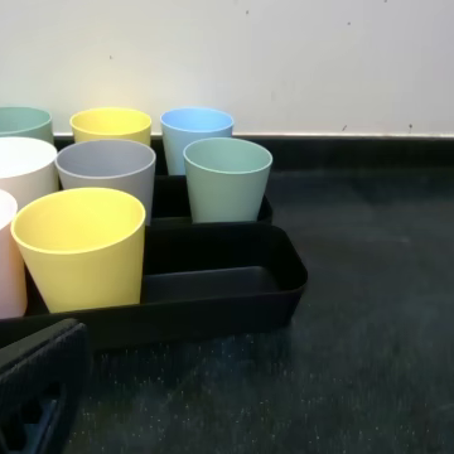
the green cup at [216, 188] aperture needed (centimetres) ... 6.7
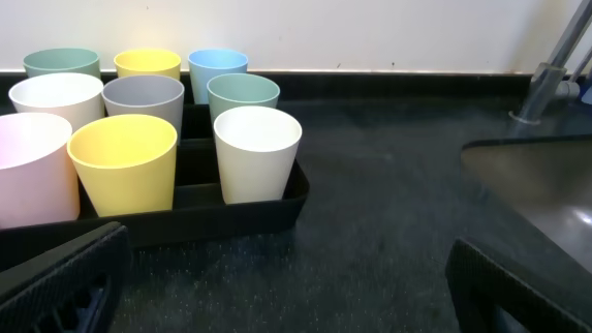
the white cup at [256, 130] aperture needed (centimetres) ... 6.5
